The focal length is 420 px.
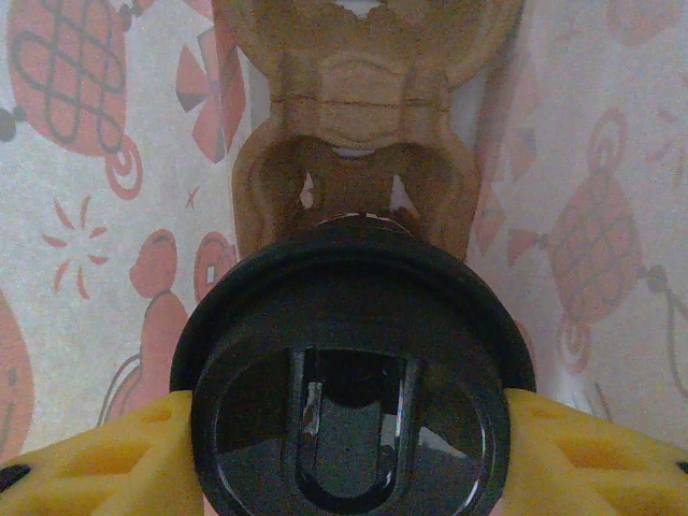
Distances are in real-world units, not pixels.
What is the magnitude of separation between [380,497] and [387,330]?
0.035 m

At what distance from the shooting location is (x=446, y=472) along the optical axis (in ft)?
0.258

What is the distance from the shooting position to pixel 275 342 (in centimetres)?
7.4

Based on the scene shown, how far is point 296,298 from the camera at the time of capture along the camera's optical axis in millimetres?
81

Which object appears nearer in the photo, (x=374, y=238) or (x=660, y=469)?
(x=660, y=469)

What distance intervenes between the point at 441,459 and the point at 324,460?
2.2cm

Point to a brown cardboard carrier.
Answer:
(355, 141)

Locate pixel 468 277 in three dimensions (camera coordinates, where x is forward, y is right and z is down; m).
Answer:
(0.087, 0.026, 0.004)

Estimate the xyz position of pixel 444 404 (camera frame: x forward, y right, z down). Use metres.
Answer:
(0.077, 0.018, 0.027)

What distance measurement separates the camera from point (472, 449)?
0.077 metres

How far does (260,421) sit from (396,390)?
0.086ft

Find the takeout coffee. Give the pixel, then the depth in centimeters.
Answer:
(349, 367), 8.0 centimeters

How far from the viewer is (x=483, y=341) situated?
0.091 metres

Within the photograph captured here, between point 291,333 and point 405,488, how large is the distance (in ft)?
0.125

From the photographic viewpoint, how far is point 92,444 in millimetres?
71

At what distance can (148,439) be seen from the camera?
0.236ft

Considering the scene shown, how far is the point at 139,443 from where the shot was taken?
72 millimetres
